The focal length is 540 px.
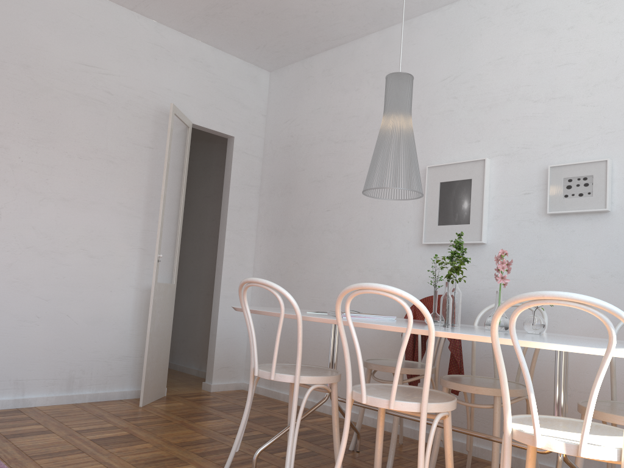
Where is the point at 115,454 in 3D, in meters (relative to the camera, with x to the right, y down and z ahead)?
(-0.98, 1.06, 2.71)

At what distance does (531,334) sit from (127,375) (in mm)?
2987

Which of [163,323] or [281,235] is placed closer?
[163,323]

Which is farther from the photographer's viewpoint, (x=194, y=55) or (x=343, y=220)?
(x=194, y=55)

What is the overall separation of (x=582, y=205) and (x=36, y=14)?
3.62m

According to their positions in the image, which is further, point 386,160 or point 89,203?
point 89,203

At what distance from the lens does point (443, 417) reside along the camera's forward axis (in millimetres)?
2037

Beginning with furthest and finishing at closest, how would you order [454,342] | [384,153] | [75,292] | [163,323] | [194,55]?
[194,55] → [163,323] → [75,292] → [454,342] → [384,153]

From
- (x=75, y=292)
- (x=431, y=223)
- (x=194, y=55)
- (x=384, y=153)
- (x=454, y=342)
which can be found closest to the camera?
(x=384, y=153)

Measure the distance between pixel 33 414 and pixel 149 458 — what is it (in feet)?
3.76

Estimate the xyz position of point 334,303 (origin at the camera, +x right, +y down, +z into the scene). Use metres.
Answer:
(0.17, 0.45, 4.12)

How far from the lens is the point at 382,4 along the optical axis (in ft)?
12.3

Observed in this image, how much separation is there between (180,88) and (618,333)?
354 centimetres

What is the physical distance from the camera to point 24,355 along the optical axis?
353cm

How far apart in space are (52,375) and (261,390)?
1.65 metres

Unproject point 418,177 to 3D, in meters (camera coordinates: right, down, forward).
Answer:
(0.50, -0.31, 2.53)

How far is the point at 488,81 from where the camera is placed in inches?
134

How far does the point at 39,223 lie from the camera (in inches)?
142

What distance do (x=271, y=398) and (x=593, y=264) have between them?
2.67 m

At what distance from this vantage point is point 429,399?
2000 mm

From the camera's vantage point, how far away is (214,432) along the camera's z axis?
3.25 m

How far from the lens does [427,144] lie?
3.68m

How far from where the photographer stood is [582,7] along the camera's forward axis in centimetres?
304
